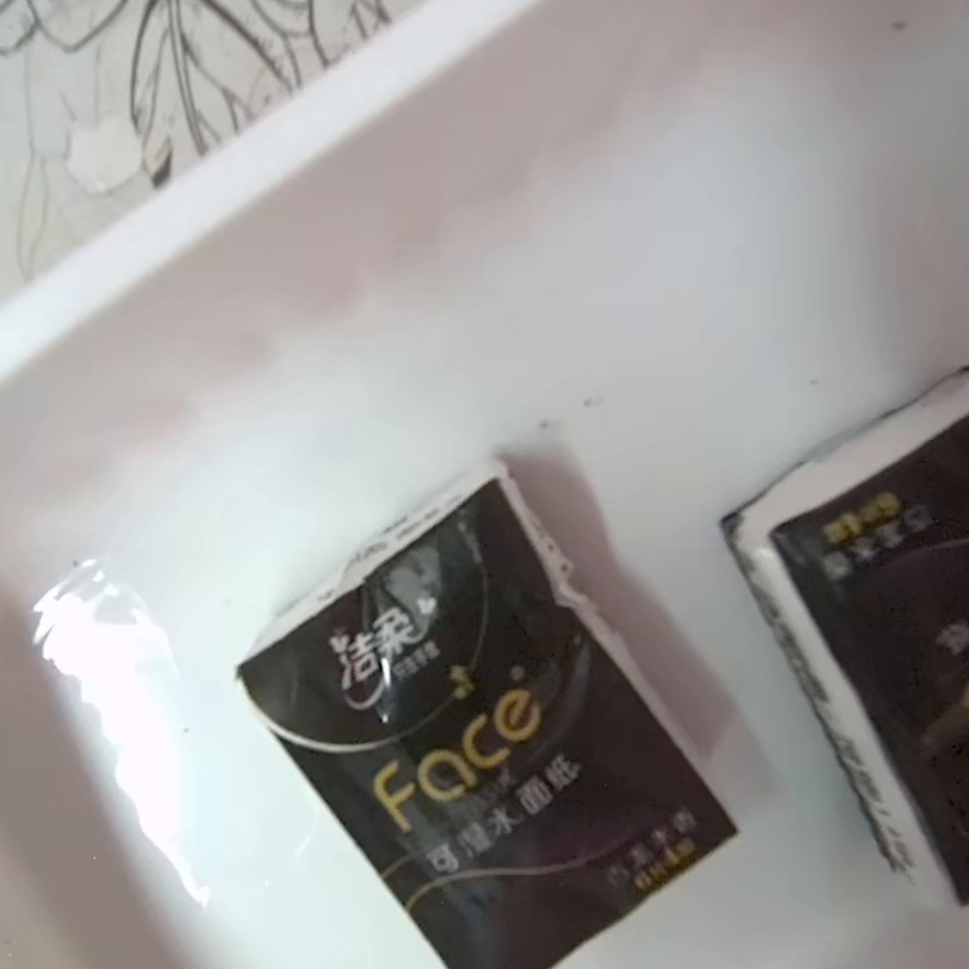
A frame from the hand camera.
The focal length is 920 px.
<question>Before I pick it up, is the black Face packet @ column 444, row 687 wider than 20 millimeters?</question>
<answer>yep</answer>
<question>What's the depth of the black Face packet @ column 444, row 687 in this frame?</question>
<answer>The depth is 13.1 centimeters.</answer>
